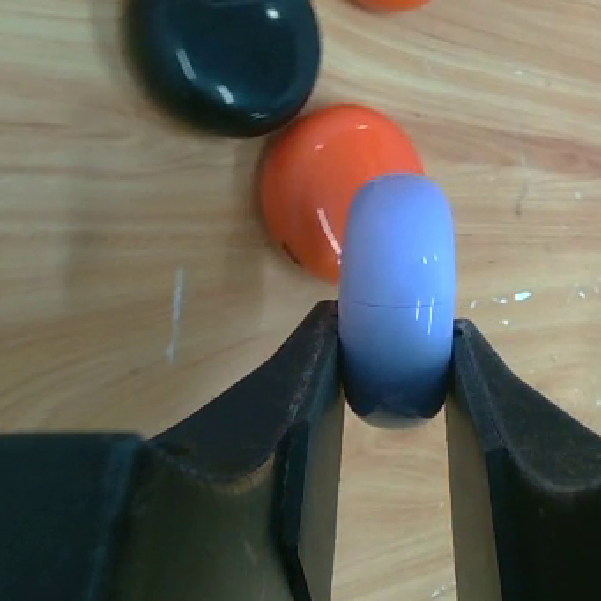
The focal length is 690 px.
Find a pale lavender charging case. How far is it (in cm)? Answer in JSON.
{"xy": [397, 252], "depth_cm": 11.6}
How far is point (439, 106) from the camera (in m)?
0.230
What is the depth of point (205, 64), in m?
0.154
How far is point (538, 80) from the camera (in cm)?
26.6
